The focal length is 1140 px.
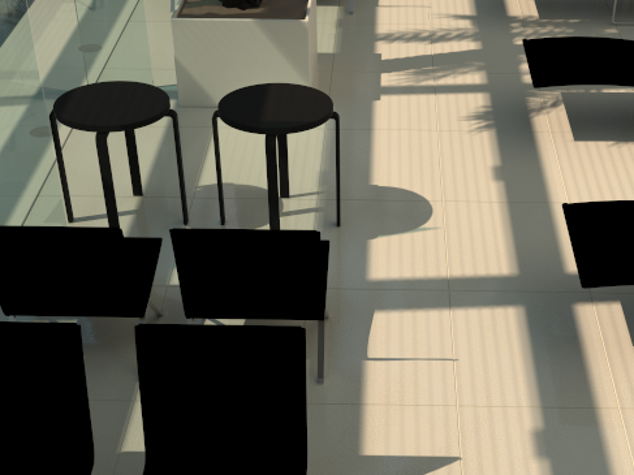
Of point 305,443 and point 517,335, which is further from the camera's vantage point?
point 517,335

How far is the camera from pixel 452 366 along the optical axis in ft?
19.7

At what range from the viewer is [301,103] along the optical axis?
710cm

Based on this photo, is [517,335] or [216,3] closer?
[517,335]

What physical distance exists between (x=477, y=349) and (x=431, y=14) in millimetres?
5405

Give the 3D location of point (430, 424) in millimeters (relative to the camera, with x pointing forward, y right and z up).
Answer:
(5562, 559, -910)

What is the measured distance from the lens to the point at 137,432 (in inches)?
219

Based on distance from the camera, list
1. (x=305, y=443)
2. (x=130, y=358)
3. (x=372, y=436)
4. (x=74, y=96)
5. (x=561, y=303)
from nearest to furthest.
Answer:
(x=305, y=443)
(x=372, y=436)
(x=130, y=358)
(x=561, y=303)
(x=74, y=96)

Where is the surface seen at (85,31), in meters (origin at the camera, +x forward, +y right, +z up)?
(9.12, -1.71, 1.47)

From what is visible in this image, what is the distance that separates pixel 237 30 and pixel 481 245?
2742 mm

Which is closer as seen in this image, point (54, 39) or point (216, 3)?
point (54, 39)

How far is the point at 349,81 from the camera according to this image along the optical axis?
955cm

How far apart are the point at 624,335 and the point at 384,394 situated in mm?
1449

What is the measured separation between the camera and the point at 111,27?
9.10m

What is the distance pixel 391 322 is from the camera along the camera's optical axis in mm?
6404

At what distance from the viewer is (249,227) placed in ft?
24.3

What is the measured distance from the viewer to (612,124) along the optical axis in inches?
345

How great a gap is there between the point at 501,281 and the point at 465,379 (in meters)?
1.04

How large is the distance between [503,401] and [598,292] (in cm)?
126

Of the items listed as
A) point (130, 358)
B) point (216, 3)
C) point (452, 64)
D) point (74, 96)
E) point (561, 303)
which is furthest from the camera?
point (452, 64)

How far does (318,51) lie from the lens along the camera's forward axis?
33.3ft

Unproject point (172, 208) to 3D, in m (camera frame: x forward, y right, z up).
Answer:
(7.65, -0.93, 0.17)

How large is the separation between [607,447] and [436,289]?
1657 millimetres
